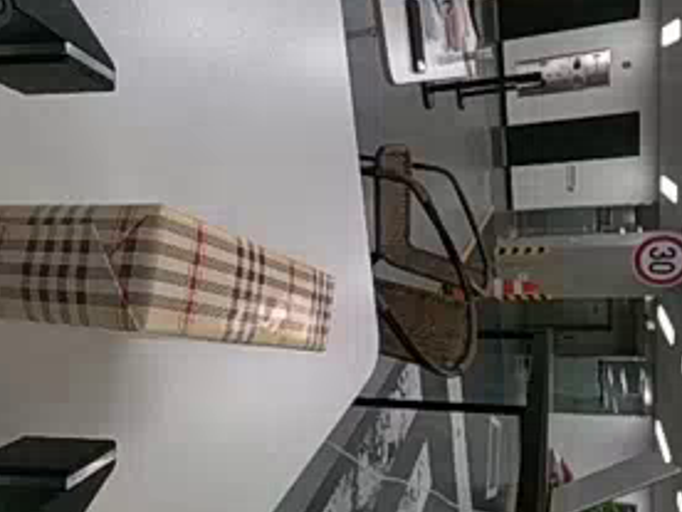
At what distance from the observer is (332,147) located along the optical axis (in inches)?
19.37

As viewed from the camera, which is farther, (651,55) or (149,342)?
(651,55)

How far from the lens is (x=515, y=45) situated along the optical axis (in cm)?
905.9

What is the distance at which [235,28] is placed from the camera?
0.355m

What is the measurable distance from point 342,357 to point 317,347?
0.997ft

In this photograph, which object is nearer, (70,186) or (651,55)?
(70,186)

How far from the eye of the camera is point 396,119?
12.270ft

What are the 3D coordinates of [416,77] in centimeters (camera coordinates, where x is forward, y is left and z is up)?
(120.9, -17.1, 40.2)

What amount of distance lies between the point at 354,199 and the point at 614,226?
9.750 metres

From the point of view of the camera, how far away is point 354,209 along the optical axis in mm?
533

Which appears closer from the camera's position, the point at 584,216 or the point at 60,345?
the point at 60,345

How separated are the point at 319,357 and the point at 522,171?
9662 millimetres

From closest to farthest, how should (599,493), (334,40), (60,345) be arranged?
(60,345) < (334,40) < (599,493)

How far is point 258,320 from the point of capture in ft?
0.532

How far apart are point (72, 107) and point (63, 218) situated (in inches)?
4.87

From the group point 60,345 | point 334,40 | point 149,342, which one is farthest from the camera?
point 334,40

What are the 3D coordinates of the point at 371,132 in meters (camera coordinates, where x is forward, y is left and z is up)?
(3.228, -0.189, 0.742)

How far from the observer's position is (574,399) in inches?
368.61

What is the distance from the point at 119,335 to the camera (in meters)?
0.259

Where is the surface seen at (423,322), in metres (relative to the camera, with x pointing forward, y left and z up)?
(1.559, -0.243, -0.195)

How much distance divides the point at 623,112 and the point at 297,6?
31.946 ft

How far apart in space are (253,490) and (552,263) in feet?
26.010

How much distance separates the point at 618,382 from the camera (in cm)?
914.1
